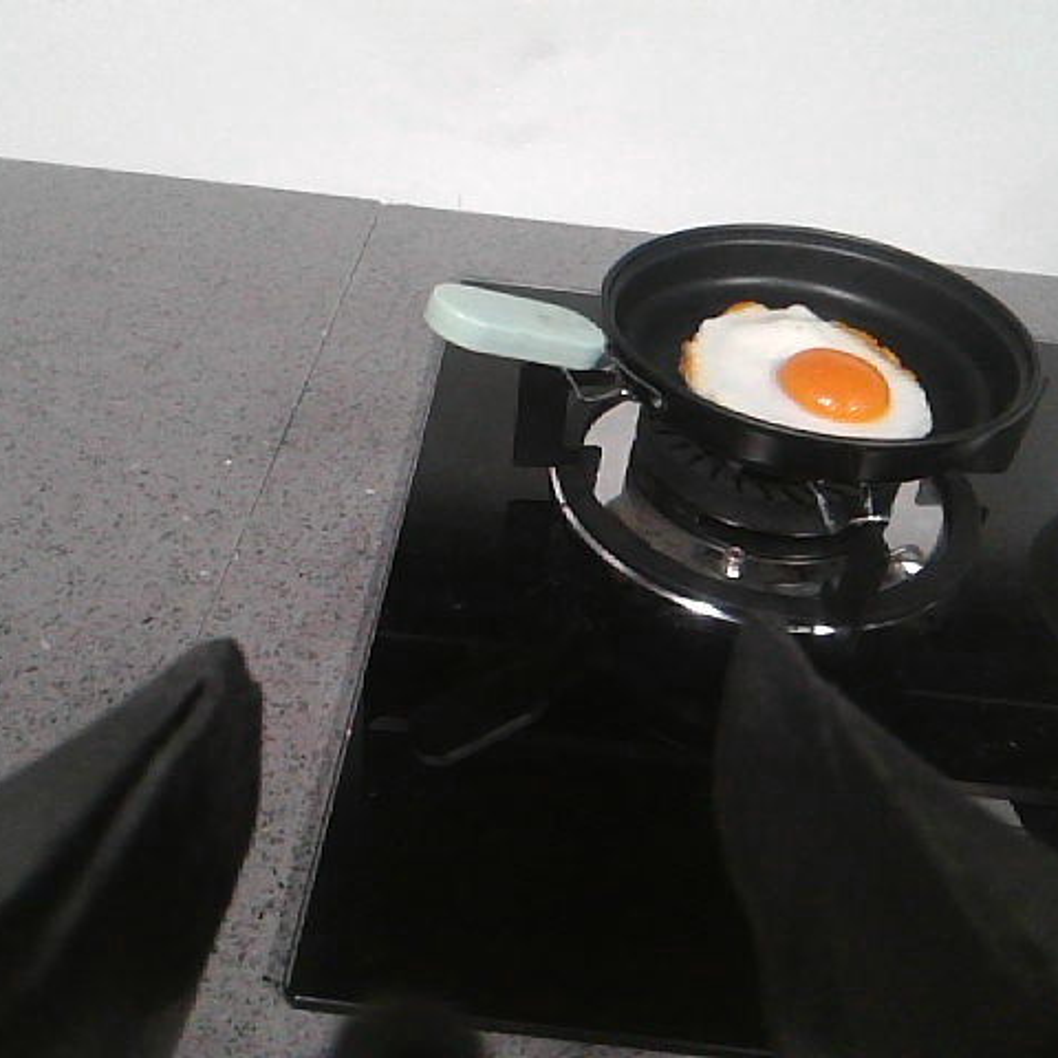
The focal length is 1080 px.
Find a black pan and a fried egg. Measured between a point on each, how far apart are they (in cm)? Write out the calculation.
Black pan: at (951, 331), depth ~ 44.4 cm
Fried egg: at (794, 369), depth ~ 40.7 cm
Difference across the image ~ 7.5 cm
Depth difference = 44.4 - 40.7 = 3.7 cm
Distance = sqrt(difference across the image**2 + depth difference**2) = sqrt(7.5**2 + 3.7**2) = 8.4 cm
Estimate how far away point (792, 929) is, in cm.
9.9
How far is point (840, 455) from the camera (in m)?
0.35
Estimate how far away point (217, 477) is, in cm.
45.5
